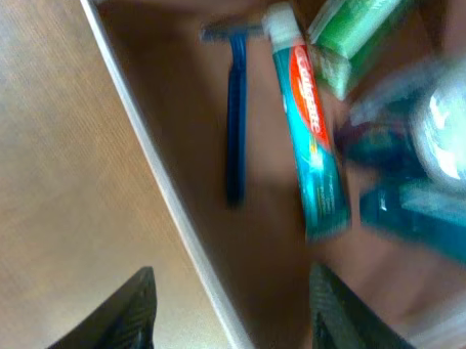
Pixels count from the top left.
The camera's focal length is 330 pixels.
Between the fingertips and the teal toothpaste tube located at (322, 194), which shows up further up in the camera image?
the teal toothpaste tube located at (322, 194)
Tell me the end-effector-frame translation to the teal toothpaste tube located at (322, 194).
6.5 cm right, 4.1 cm down and 12.4 cm forward
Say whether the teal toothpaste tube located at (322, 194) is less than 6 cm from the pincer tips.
nope
